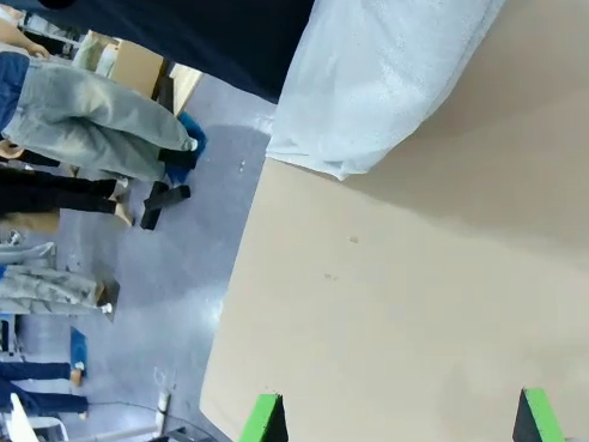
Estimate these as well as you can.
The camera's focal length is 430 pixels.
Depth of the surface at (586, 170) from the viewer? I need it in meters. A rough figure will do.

0.36 meters.

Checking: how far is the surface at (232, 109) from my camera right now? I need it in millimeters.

2046 millimeters.

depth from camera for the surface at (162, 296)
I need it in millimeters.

2276 millimeters.

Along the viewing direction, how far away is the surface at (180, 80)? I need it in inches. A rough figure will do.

93 inches.

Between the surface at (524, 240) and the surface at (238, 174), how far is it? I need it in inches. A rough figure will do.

65 inches.

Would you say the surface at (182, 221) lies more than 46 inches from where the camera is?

Yes.

